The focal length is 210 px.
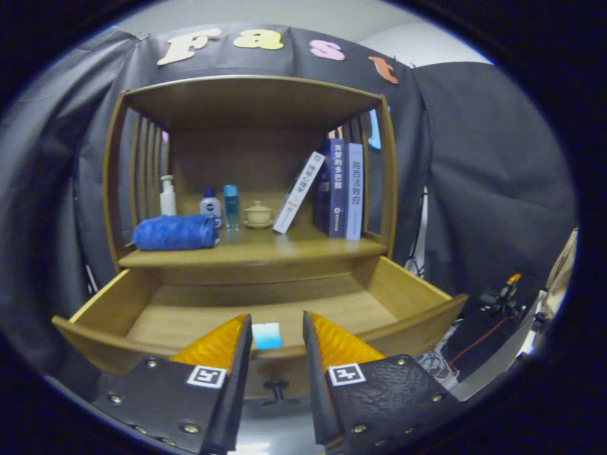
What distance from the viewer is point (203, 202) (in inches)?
21.04

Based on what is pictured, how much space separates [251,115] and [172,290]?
55.1 centimetres

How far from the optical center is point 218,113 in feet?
1.41

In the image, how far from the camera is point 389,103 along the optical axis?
0.80 metres

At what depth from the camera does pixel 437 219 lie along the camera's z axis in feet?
3.28

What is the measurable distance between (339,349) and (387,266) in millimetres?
319

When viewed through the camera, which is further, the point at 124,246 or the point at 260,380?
the point at 124,246

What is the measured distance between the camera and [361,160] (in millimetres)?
436

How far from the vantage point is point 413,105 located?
0.84 m

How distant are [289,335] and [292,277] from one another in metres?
0.20

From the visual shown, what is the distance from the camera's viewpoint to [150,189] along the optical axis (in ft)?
1.32

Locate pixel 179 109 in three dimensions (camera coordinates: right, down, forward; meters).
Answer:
(-0.283, -0.335, 0.353)

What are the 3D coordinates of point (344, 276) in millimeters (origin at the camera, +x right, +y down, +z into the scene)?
(106, 141, 506)

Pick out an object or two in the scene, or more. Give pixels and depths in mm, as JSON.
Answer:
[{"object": "towel", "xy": [174, 232], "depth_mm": 334}, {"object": "knob", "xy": [275, 385], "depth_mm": 149}, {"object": "countertop", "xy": [250, 253], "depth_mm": 359}, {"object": "cup", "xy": [258, 214], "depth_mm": 554}]

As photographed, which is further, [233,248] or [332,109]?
[332,109]

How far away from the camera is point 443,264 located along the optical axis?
3.241ft

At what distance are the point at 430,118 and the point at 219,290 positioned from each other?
4.611 ft

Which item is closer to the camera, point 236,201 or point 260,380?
point 260,380
